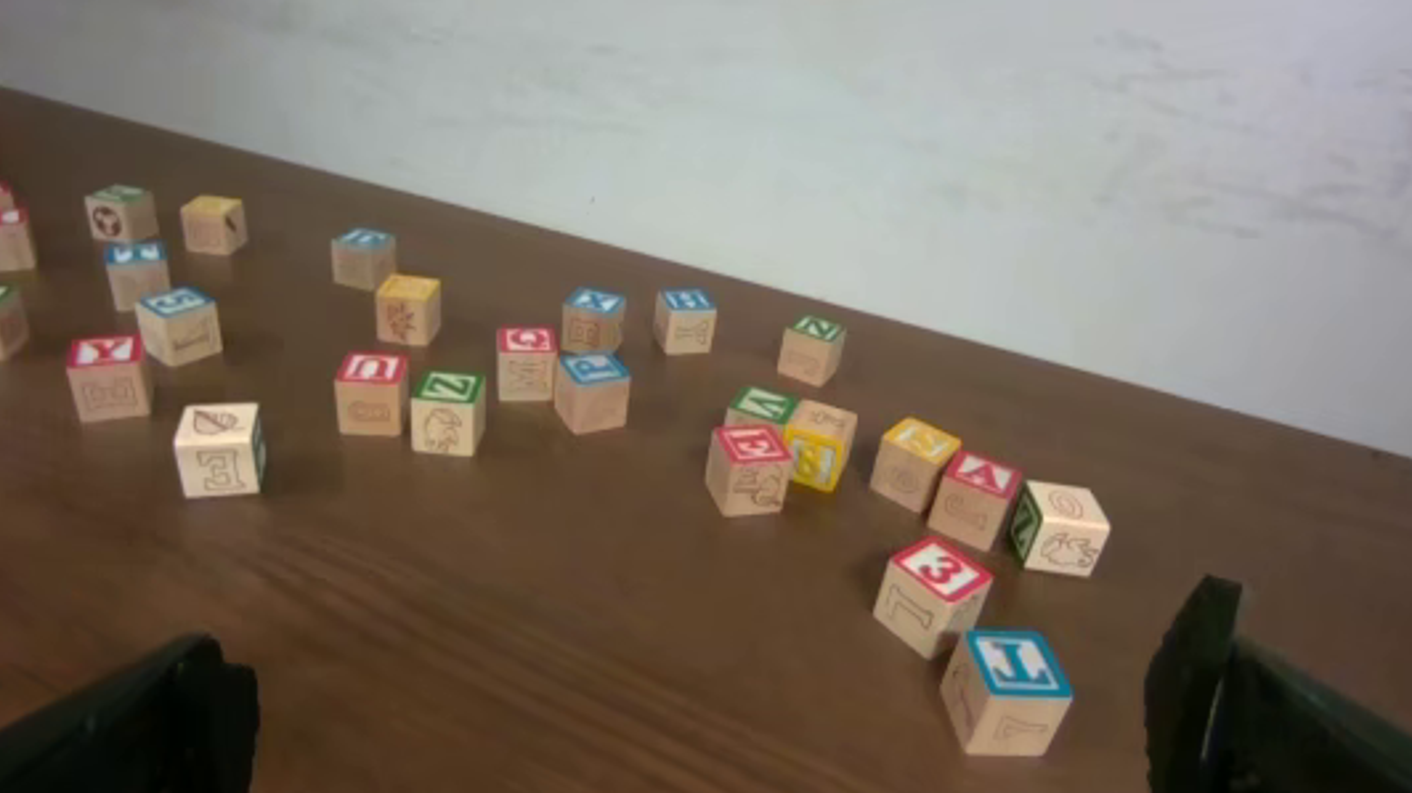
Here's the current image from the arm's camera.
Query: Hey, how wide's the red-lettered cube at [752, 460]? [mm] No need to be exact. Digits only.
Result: 39
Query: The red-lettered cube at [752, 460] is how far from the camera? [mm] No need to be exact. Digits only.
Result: 392
